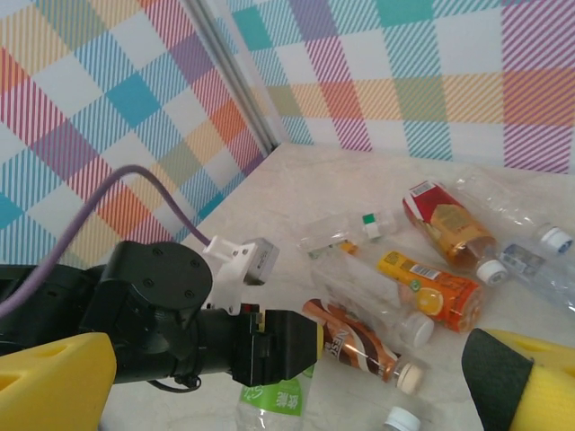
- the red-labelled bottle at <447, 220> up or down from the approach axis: Down.
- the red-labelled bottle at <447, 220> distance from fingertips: 45 centimeters.
